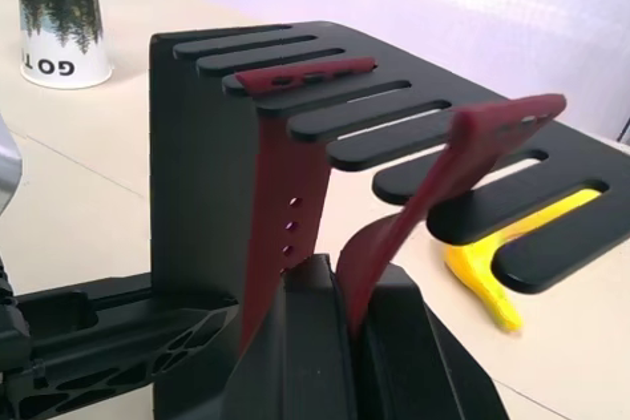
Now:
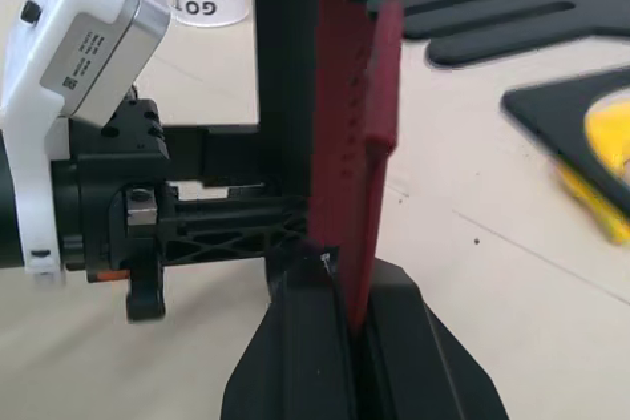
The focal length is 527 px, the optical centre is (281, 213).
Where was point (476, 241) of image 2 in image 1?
hidden
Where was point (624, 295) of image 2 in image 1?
[519, 387]
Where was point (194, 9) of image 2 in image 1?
[48, 69]
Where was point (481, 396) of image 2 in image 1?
on the gripper
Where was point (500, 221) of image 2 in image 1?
hidden
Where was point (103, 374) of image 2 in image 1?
out of view
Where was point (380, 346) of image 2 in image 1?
on the gripper
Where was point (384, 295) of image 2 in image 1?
on the gripper
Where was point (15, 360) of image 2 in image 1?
out of view
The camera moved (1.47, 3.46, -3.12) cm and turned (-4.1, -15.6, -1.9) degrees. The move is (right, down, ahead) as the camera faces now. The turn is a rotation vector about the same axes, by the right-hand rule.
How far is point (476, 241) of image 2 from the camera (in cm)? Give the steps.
In image 1: hidden, so can't triangulate
Depth by eye: about 29.5 cm
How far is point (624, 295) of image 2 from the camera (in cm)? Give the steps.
In image 1: (519, 387)
Lens distortion: small
Without the rotation = (519, 387) rotated by (4.1, 15.6, 1.9) degrees = (706, 385)
Disparity in y = 385 - 295 = 90 px
Pixels from centre = 385 - 213 = 172 px
Depth = (focal length * move down - pixels from centre * move ahead) / disparity = (527 * 3.46 - 172 * (-3.12)) / 90 = (1823.42 - (-536.64)) / 90 = 2360.06 / 90 = 26.2 cm
